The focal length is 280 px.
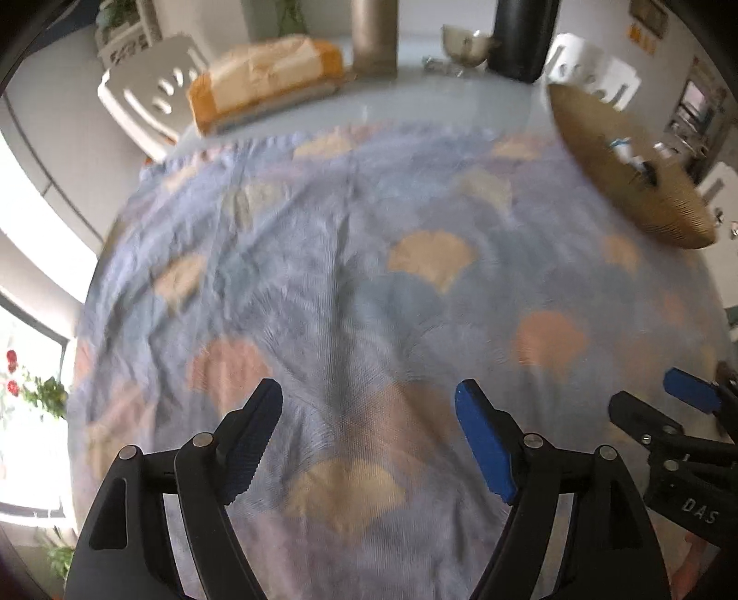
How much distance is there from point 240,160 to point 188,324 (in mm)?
165

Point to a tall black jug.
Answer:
[526, 36]

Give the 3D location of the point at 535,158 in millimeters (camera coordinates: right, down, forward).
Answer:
(174, -154, 223)

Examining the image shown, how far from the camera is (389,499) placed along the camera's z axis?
0.112m

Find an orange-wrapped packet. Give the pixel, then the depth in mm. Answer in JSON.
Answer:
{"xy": [267, 78], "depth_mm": 233}

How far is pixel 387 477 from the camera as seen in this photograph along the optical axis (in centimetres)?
11.7

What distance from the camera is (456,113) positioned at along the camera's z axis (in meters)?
0.263

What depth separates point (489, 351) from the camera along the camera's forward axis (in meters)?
0.144

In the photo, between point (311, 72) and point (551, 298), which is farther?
point (311, 72)

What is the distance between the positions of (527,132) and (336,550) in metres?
0.418

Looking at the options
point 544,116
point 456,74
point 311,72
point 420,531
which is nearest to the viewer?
point 420,531

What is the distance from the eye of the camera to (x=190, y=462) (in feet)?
0.189

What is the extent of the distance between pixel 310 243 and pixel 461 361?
0.115 metres

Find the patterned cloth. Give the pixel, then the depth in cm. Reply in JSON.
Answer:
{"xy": [369, 286], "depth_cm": 16.1}

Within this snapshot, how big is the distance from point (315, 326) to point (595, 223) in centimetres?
25.4

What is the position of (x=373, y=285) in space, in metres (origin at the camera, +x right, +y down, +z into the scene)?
(0.004, -0.013, 0.162)

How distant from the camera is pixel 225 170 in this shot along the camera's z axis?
21.8cm

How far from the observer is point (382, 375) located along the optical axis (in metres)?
0.139

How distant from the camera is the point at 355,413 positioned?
0.131 meters
